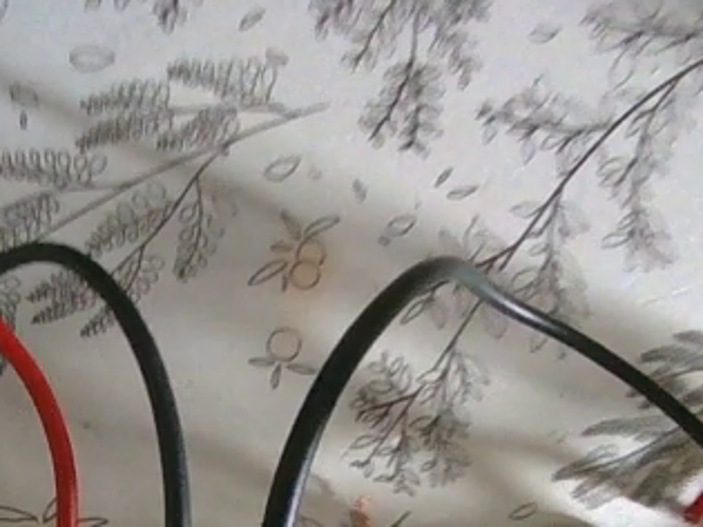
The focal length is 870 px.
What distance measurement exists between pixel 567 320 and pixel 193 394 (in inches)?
2.83

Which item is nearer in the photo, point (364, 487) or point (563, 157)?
point (364, 487)

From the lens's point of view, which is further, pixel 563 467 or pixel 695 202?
pixel 695 202

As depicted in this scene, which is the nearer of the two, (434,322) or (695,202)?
(434,322)

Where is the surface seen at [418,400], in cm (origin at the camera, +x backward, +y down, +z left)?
(-15.3, 2.4, -1.1)

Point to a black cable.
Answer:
(427,278)

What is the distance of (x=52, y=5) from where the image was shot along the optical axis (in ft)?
0.475

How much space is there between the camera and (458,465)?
154 millimetres

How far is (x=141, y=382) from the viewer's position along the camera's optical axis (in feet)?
0.452

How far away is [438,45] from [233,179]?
48 millimetres

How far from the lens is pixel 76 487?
0.131 m

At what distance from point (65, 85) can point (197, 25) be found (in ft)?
0.084

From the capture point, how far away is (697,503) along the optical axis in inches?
6.61

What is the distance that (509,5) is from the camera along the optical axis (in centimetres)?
17.6

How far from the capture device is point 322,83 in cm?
15.9

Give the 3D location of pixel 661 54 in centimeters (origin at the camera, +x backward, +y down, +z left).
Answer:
(-18.5, -4.1, -6.2)

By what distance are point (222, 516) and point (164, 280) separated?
40 mm

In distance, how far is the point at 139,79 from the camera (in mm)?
148
